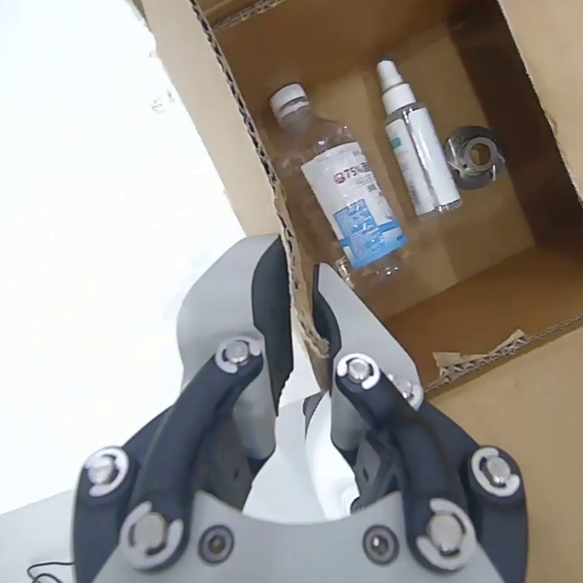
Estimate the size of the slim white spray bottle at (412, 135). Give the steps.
Actual size ≈ 11.9 cm
Edge pixels: (384, 60), (441, 212)
Size in pixels = √((441 - 384)² + (212 - 60)²) = 162 px
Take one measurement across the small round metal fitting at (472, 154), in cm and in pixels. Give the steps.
Actual size ≈ 4.9 cm
Edge pixels: (461, 128), (486, 187)
Size in pixels = √((486 - 461)² + (187 - 128)²) = 64 px
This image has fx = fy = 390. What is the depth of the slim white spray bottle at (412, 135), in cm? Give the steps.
Distance from the camera = focal length × actual size / size in pixels = 390 × 11.9 / 162 = 28.6 cm
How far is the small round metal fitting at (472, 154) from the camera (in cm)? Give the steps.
Distance from the camera = focal length × actual size / size in pixels = 390 × 4.9 / 64 = 29.9 cm
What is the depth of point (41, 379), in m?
0.333
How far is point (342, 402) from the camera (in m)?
0.091
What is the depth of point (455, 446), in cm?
7.8
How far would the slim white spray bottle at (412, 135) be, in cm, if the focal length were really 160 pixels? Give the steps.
Distance from the camera = focal length × actual size / size in pixels = 160 × 11.9 / 162 = 11.8 cm
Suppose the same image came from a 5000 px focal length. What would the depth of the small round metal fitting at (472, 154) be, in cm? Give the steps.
Distance from the camera = focal length × actual size / size in pixels = 5000 × 4.9 / 64 = 382.8 cm
